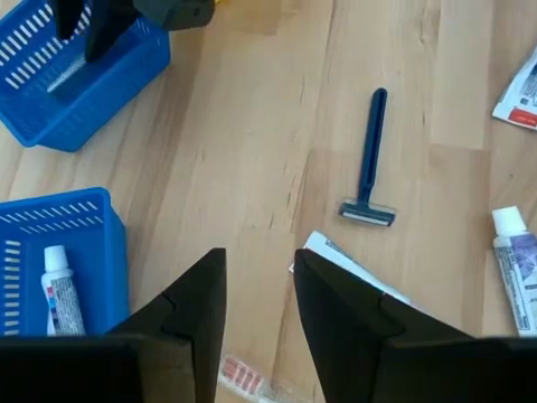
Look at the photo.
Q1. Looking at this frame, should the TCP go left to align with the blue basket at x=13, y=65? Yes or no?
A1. yes

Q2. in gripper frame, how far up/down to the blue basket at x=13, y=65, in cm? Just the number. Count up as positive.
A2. 6.3

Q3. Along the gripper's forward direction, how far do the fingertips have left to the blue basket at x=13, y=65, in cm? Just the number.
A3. 25.0

